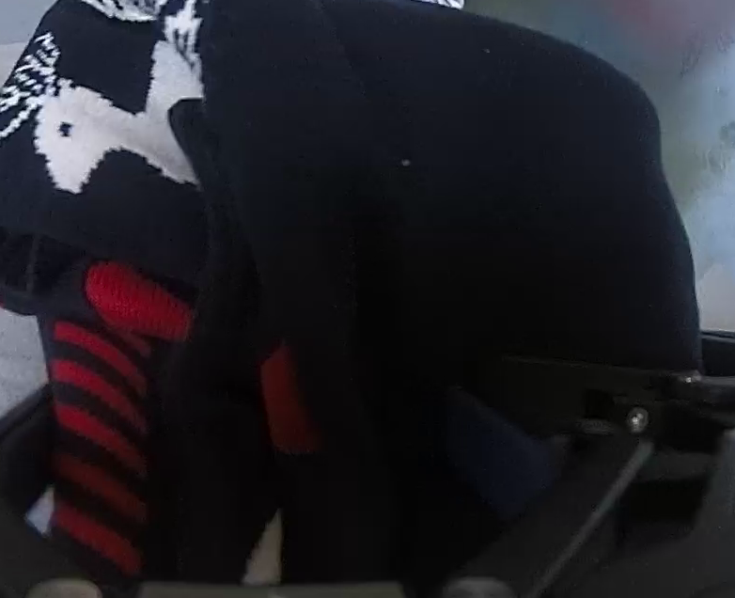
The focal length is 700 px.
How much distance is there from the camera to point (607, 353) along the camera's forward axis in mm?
142

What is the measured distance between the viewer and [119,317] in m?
0.112

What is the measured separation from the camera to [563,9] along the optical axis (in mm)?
547

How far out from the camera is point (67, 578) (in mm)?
64

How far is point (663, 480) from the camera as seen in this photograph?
88mm

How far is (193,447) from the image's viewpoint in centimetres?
11.0

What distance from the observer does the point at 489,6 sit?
588 mm

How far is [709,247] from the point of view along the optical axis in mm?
521

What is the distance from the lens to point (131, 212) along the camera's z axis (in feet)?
0.361
